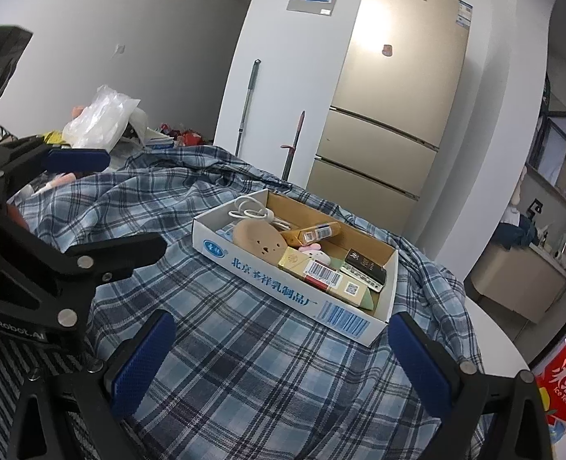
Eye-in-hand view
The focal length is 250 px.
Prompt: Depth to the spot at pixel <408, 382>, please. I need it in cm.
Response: 19.8

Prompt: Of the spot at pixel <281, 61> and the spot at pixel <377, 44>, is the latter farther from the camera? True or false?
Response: false

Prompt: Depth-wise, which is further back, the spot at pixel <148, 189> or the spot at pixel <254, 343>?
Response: spot at pixel <148, 189>

